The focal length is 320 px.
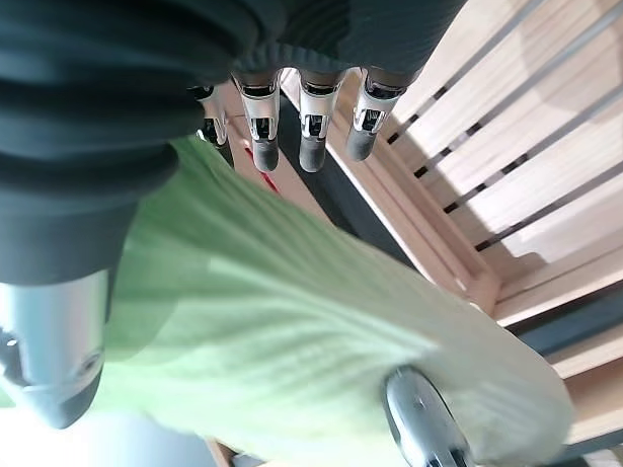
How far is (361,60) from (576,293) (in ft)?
1.42

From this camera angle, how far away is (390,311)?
0.13 metres

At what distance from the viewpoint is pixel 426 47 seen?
8.6cm

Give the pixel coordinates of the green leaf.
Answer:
(287,343)

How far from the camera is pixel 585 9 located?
0.39m

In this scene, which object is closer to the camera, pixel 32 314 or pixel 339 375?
pixel 32 314

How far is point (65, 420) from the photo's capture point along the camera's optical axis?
7.7 centimetres

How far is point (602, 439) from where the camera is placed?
13.71 inches

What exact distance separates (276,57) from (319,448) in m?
0.15

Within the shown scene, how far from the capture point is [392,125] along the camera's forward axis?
1.999 feet

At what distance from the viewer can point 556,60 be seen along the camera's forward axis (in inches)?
17.61

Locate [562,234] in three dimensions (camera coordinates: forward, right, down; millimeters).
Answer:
(496, 369, 2)

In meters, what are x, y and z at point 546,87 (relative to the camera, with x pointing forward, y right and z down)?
(0.470, 0.323, -0.200)

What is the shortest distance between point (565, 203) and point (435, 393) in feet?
1.60

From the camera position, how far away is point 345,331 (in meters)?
0.12

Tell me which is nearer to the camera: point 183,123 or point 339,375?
point 183,123

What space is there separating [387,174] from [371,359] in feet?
1.67

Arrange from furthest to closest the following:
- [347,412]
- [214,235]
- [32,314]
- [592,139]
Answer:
1. [592,139]
2. [347,412]
3. [214,235]
4. [32,314]
